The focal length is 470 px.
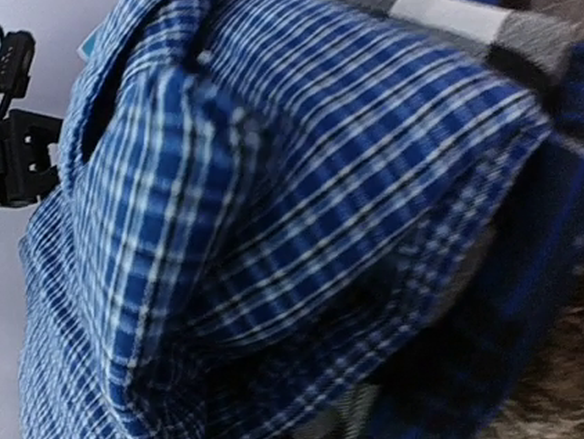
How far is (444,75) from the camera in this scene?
0.09 meters

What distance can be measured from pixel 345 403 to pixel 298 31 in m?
0.10

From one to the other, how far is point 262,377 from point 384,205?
1.99 inches

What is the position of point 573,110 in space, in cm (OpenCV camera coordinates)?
(7.1, -2.7, 10.3)

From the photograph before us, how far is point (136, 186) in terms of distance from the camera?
0.07 metres

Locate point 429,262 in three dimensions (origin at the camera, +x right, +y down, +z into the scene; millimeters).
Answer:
(29, 9, 97)

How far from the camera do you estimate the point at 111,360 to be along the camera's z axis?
0.07 metres

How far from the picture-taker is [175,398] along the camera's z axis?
0.09m

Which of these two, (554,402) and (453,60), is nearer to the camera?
(453,60)

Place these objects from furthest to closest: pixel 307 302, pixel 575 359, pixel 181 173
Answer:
pixel 575 359 > pixel 307 302 > pixel 181 173

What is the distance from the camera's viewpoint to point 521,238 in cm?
10.4

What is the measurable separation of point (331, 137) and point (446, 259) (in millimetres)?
36

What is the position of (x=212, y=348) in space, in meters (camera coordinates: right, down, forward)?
(-0.016, 0.026, 0.094)

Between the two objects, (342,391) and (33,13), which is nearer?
(342,391)

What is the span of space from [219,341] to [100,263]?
2.9cm

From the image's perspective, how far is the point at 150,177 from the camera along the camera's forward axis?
6.8cm

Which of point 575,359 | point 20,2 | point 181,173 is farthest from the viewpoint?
point 20,2

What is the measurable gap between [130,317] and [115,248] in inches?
0.46

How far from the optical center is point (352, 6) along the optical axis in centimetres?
15.1

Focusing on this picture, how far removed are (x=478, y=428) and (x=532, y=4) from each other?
0.463ft

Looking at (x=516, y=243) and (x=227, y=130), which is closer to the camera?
(x=227, y=130)

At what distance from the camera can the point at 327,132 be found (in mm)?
87

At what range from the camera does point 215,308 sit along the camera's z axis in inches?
3.48
